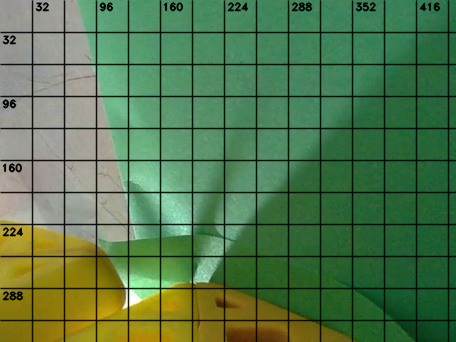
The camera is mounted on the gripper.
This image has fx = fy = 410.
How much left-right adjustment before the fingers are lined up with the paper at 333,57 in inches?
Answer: Right: 0.7 inches
